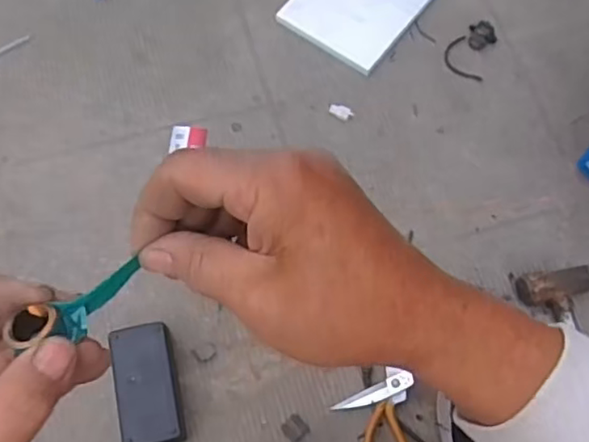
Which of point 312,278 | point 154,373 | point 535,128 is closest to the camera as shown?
point 312,278

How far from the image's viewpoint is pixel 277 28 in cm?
100.8

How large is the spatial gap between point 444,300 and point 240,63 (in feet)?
2.68

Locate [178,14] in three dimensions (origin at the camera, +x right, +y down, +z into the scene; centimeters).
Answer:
(-18.0, -32.0, 101.6)

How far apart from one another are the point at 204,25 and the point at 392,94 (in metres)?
0.31

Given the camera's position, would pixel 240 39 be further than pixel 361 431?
Yes

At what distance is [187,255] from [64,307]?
49mm

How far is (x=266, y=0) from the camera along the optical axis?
1.03 m

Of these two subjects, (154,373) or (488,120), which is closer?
(154,373)

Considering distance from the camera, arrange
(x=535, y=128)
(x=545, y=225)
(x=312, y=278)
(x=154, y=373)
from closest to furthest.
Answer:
(x=312, y=278) < (x=154, y=373) < (x=545, y=225) < (x=535, y=128)

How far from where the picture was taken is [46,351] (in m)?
0.22

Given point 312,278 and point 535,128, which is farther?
point 535,128

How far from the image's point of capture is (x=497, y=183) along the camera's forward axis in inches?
35.51

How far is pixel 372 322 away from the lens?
0.22 metres

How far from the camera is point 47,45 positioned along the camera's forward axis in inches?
39.01

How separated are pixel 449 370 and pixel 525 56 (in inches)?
35.82

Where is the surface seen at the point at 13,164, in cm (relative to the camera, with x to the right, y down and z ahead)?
(-38.5, -7.6, 88.6)

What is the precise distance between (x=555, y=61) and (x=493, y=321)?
89.9cm

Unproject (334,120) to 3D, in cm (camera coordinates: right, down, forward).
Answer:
(6.0, -14.8, 94.7)

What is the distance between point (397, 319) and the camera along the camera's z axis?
0.22 m

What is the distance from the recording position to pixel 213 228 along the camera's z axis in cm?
26.7

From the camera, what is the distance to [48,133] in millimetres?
908
